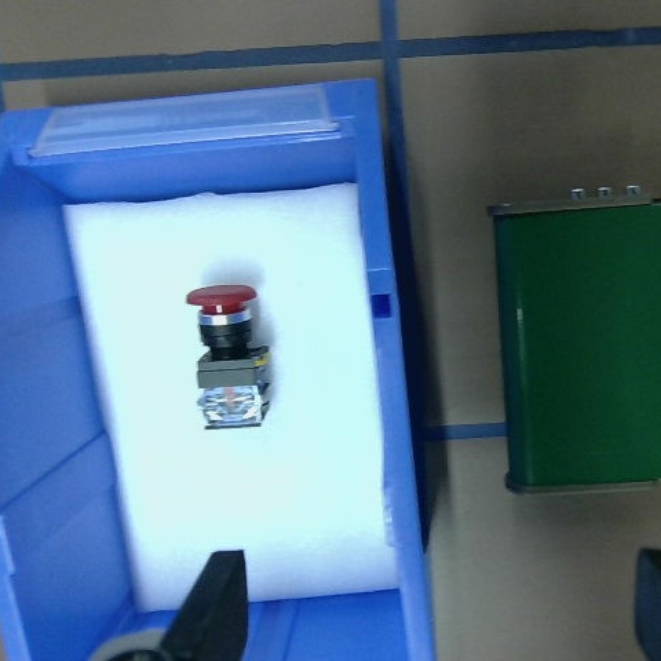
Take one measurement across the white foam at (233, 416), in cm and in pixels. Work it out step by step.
Physical span ≈ 25.2 cm
Opposite edges: (211, 194), (251, 599)
Span in the image = √((251 - 211)² + (599 - 194)²) = 407 px
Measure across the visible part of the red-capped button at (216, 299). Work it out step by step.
Physical span ≈ 3.5 cm
Opposite edges: (188, 301), (253, 297)
Span in the image = √((253 - 188)² + (301 - 297)²) = 65 px
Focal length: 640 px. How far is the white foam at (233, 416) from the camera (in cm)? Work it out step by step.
Distance = focal length · physical span / span in the image = 640 · 25.2 / 407 = 39.6 cm
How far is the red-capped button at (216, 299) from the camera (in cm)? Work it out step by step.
Distance = focal length · physical span / span in the image = 640 · 3.5 / 65 = 34.5 cm
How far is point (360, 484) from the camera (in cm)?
39.4
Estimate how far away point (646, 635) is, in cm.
13.9
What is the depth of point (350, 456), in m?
0.391
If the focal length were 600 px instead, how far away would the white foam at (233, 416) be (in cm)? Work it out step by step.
Distance = focal length · physical span / span in the image = 600 · 25.2 / 407 = 37.1 cm
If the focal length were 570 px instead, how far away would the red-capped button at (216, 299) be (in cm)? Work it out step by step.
Distance = focal length · physical span / span in the image = 570 · 3.5 / 65 = 30.7 cm
